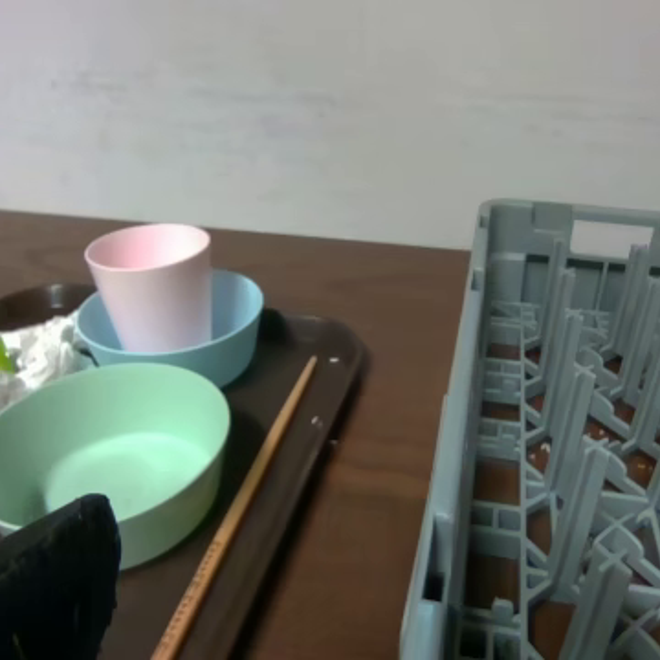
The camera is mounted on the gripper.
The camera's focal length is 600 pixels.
Measured from the fingertips, the mint-green bowl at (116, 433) is eleven inches away.
Measured from the fingertips, the chopstick is eight inches away.
